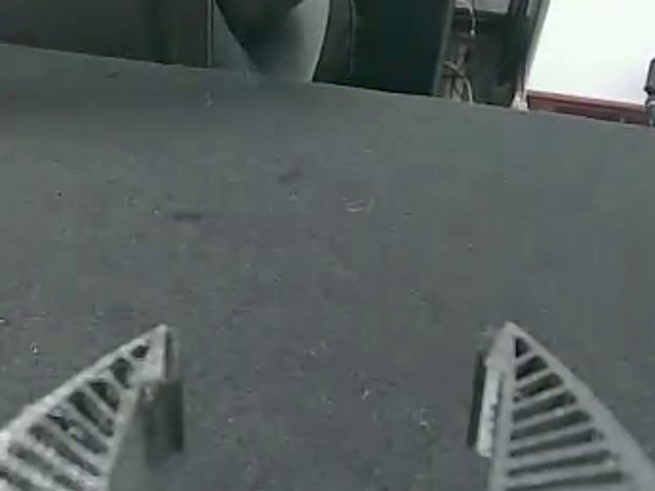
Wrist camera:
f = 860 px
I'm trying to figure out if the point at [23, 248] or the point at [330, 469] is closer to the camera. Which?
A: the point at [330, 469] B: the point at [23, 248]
A
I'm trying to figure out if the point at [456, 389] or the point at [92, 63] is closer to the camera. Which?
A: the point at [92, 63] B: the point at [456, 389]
B
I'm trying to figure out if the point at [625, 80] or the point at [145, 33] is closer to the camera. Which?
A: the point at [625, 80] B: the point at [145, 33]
B
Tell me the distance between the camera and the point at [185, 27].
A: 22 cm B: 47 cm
B
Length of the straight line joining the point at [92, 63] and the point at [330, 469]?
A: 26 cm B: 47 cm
A
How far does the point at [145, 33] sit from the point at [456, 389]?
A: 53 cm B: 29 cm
B
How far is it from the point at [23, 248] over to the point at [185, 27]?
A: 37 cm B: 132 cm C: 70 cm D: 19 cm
D
